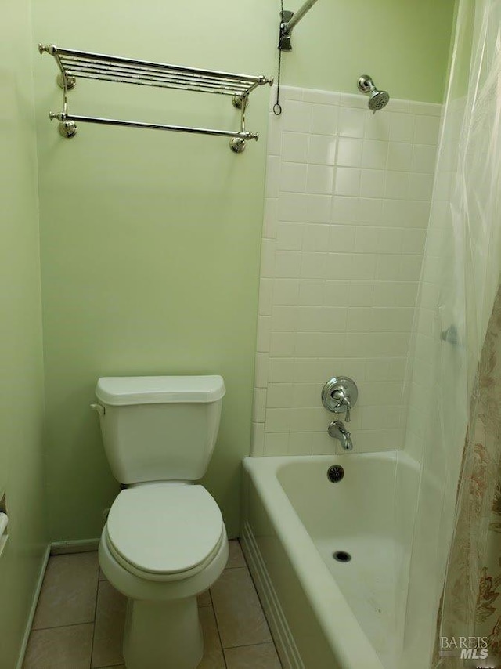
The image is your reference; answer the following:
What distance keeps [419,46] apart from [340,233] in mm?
792

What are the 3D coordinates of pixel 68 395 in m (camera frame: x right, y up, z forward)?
(-0.72, -0.24, 1.87)

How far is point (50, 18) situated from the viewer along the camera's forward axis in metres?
1.59

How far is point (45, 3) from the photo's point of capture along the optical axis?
1583 mm

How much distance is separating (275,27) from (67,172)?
0.94 meters

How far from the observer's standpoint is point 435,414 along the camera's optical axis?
0.90 m

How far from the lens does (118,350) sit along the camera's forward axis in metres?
1.88

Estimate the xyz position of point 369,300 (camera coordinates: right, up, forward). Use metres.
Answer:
(0.51, 0.15, 2.03)

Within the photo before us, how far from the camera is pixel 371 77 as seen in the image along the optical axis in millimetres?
1865

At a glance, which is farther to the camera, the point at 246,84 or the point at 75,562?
the point at 75,562

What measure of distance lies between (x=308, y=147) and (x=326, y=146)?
0.24 feet

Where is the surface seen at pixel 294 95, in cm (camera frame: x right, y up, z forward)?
(17, 91, 181)

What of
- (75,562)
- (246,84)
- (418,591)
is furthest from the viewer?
(75,562)

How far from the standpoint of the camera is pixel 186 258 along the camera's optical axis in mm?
1860

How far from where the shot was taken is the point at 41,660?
152 centimetres

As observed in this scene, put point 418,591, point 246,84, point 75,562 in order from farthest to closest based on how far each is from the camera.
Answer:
point 75,562 > point 246,84 > point 418,591

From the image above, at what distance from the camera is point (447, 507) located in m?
0.85

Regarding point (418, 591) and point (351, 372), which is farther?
point (351, 372)

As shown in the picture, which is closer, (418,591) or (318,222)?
(418,591)

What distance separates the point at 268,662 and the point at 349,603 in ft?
1.20

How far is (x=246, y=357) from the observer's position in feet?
6.56

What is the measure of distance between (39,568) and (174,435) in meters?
0.73

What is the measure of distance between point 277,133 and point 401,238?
678mm
